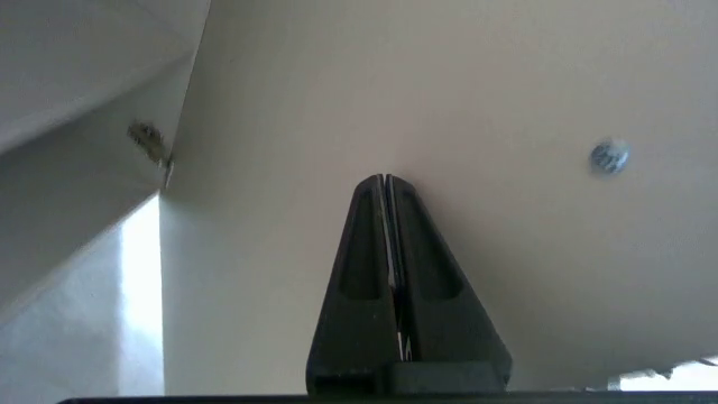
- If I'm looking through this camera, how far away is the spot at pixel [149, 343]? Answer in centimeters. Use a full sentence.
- The spot at pixel [149, 343] lies at roughly 56.6 cm from the camera.
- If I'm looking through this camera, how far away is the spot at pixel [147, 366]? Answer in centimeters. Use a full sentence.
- The spot at pixel [147, 366] lies at roughly 54.8 cm from the camera.
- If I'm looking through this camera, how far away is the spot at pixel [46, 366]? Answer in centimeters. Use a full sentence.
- The spot at pixel [46, 366] lies at roughly 48.3 cm from the camera.
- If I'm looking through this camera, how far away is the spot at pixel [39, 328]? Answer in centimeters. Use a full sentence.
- The spot at pixel [39, 328] lies at roughly 49.9 cm from the camera.
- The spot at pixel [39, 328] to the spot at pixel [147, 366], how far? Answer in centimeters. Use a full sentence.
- The Euclidean distance from the spot at pixel [39, 328] to the spot at pixel [147, 366] measures 14.9 cm.
